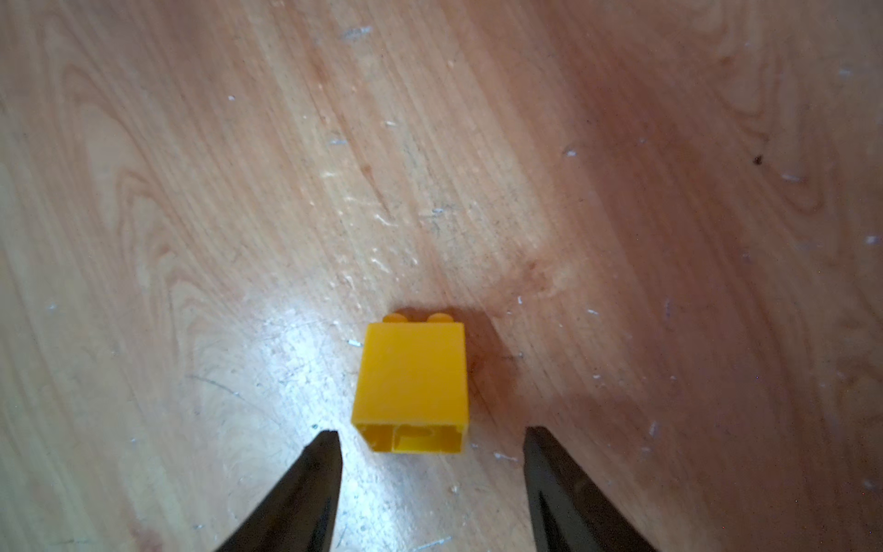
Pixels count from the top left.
Q: What move in the plane normal to the approach direction makes the tool tip face the yellow brick at x=410, y=373 head-on (mm)?
A: left: 7, up: 23
Q: how far away is the yellow brick at x=410, y=373 from the camera in this shot
Use mm.
A: 89
